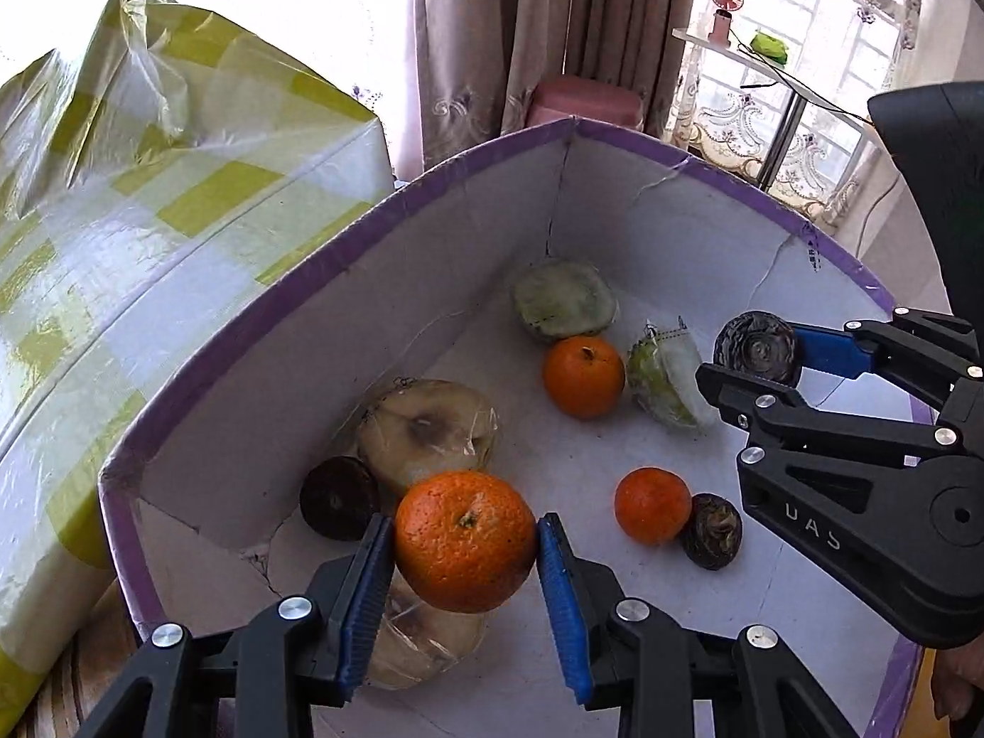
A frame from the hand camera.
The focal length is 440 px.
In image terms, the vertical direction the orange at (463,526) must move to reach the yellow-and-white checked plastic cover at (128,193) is up.
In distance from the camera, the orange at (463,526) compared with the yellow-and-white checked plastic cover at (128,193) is closer.
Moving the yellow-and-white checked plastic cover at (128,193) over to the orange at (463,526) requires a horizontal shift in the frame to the right.
